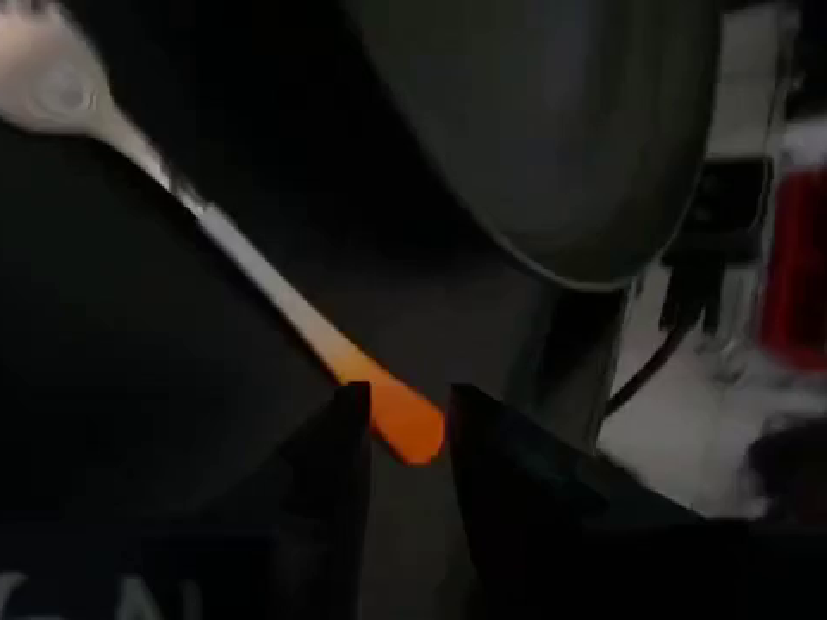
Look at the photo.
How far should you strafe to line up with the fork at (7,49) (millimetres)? Left 68 millimeters.
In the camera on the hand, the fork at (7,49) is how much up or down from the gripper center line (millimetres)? Up 65 millimeters.
